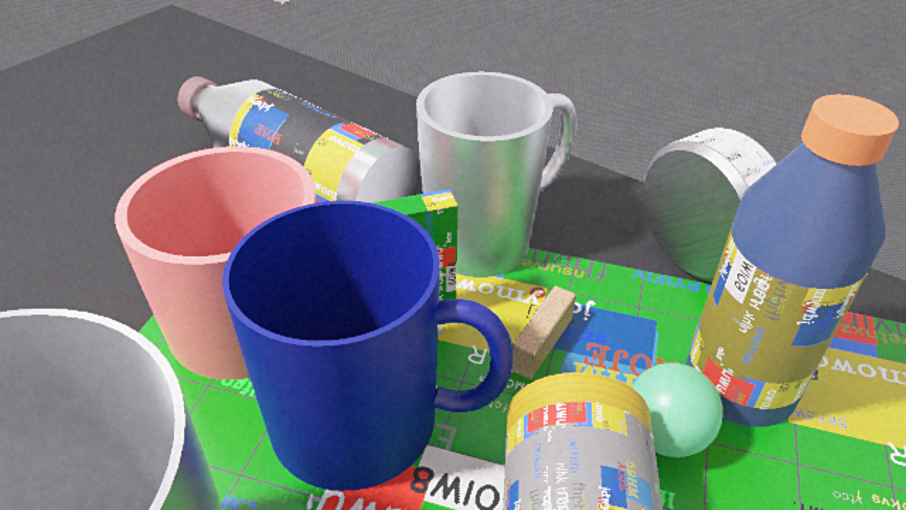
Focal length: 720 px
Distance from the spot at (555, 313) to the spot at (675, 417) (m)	0.090 meters
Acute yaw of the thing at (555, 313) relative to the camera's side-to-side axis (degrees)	59°
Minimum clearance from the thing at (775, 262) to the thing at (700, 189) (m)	0.024 meters
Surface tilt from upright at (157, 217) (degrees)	2°
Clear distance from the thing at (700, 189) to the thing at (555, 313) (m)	0.080 meters
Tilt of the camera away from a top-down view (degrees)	49°
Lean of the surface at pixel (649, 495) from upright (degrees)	44°
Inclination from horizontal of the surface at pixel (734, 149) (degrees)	5°
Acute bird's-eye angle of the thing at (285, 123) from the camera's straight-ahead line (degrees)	53°
